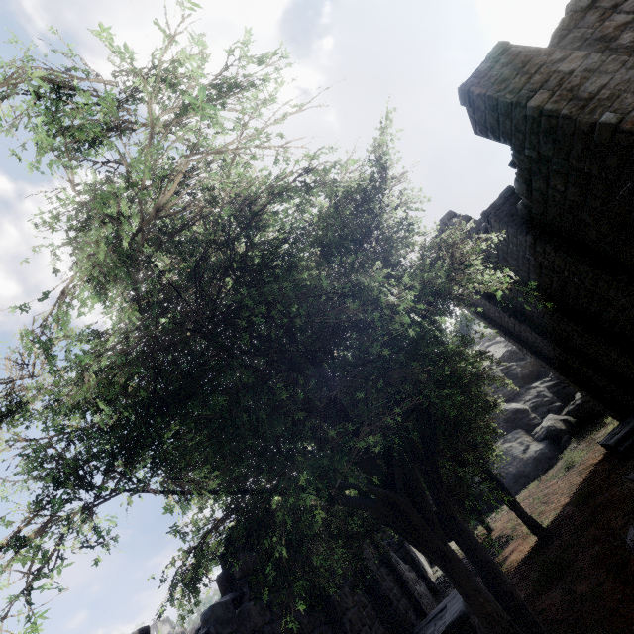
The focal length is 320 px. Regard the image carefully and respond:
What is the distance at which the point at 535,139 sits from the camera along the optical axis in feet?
22.5

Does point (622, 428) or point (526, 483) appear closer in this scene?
point (622, 428)

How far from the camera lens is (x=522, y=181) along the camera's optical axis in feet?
29.2

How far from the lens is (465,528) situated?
20.7 feet

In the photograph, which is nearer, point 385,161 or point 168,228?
point 168,228

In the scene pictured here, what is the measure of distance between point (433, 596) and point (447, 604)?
8.21 meters

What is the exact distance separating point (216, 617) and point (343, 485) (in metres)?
2.40

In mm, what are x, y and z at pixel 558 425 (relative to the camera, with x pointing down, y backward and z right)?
(8865, -25906, 19713)

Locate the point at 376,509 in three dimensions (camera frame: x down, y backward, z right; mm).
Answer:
(3428, -5641, 1066)

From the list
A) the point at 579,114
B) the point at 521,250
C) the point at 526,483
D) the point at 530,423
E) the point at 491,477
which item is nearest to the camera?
the point at 579,114

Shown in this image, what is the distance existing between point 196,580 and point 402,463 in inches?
150

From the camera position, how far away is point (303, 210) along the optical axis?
145 inches

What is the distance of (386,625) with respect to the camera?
10914 mm

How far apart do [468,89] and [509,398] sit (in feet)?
107

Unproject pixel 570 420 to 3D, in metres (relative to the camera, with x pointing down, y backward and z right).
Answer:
(8.50, -26.03, 20.78)

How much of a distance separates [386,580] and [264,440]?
13349mm

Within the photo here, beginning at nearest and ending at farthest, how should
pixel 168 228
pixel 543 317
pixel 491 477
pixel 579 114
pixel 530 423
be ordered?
pixel 168 228
pixel 579 114
pixel 543 317
pixel 491 477
pixel 530 423

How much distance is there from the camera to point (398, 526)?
5484 millimetres

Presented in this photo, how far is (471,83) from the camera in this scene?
719 cm

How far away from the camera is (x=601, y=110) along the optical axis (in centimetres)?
558

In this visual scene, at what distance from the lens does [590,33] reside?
6.43 meters

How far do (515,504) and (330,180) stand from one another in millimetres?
16186
